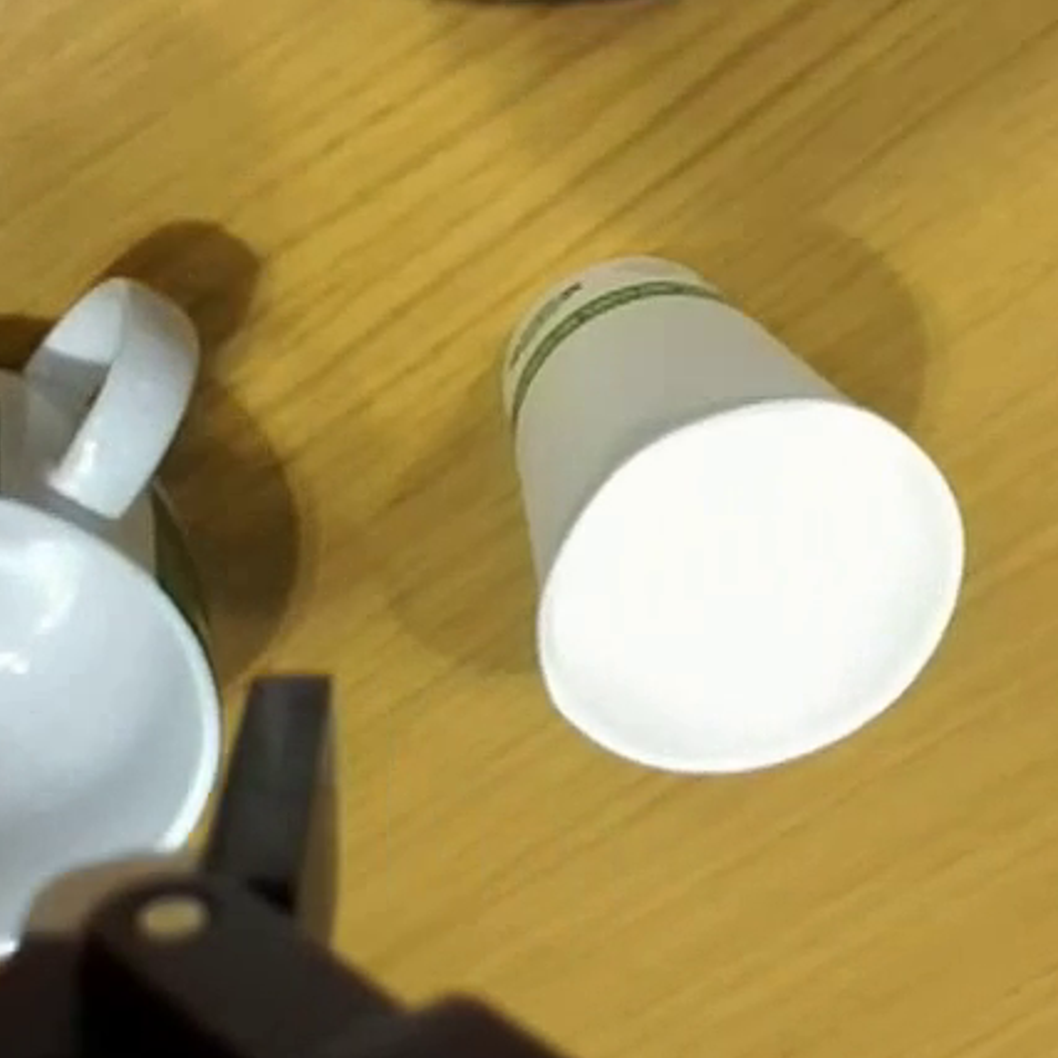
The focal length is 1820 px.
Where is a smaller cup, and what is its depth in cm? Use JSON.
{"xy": [747, 514], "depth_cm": 35.9}
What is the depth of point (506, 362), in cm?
45.1
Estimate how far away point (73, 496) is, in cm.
35.9
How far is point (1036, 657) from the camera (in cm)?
53.8
